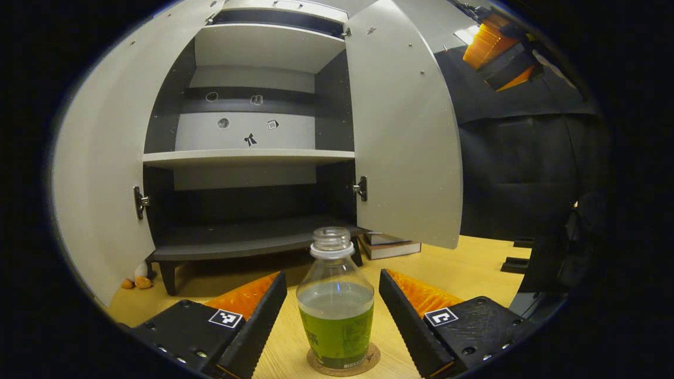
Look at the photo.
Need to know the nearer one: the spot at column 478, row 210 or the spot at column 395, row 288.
spot at column 395, row 288
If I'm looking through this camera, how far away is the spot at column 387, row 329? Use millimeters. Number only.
220
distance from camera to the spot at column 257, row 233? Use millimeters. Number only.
433
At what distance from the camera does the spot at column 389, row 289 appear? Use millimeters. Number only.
119
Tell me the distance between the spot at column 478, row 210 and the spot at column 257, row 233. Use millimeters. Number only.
1174
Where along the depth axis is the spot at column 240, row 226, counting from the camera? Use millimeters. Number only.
486
